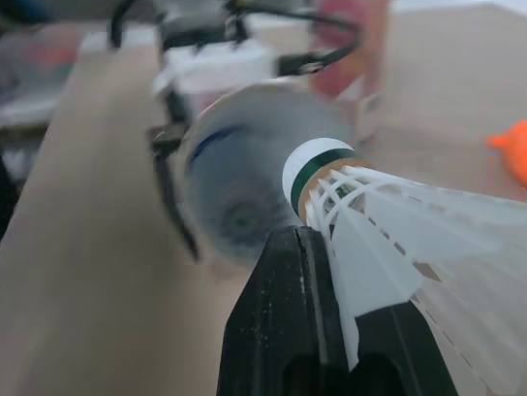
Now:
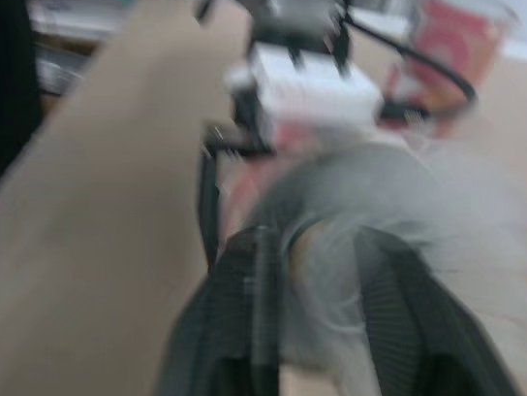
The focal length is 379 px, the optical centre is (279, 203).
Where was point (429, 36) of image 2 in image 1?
[328, 6]
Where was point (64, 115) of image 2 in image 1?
[31, 180]
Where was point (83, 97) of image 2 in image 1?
[45, 160]
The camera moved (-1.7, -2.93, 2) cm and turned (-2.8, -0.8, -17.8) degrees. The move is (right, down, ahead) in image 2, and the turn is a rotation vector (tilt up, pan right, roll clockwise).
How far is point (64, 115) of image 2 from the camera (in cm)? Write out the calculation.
Match in image 1: (31, 180)
Lens distortion: small
With the camera's turn undone = (31, 180) rotated by (2.8, 0.8, 17.8) degrees = (58, 88)
Disparity in y = 88 − 115 = -27 px
Pixels from centre = 88 − 203 = -115 px
Depth = (focal length × move down − pixels from centre × move ahead) ÷ disparity = (379 × (-2.93) − (-115) × 2) ÷ (-27) = (-1110.47 − (-230)) ÷ (-27) = -880.47 ÷ (-27) = 32.6 cm
